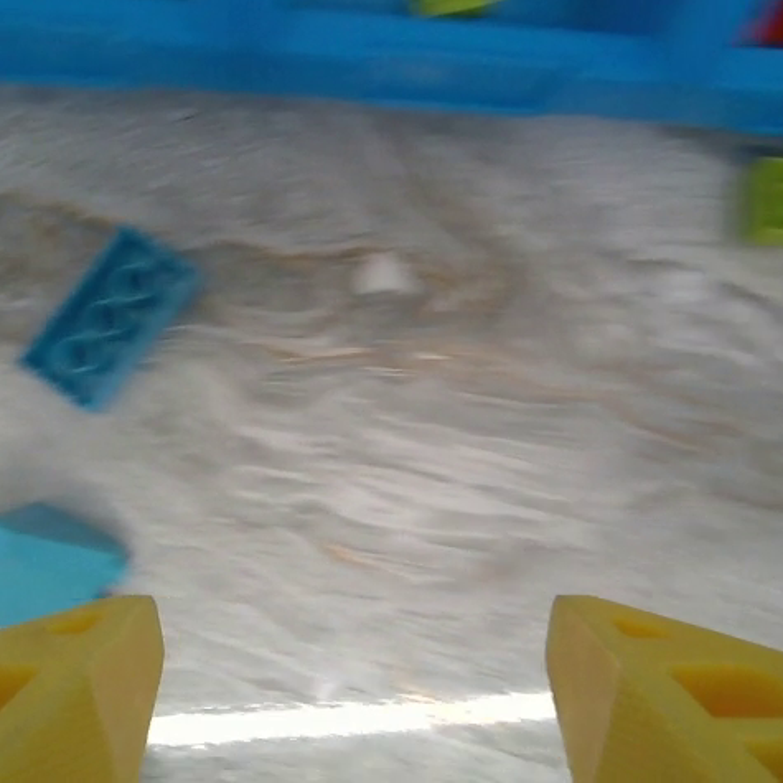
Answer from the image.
(1) Need to know how long the blue lego at pixel <89, 350> is before moving on. Give it in millimeters. No need to be exact. Leave out the unit.
Solution: 62
(2) How far should the jaws open to grab the blue lego at pixel <89, 350> in millimeters? No need to be exact. Leave out the unit.
Solution: 32
(3) Can you estimate how far the bright blue plastic bin at pixel <653, 56> is from the blue lego at pixel <89, 350> in millimeters? No need to be exact. Leave out the unit.
Solution: 221
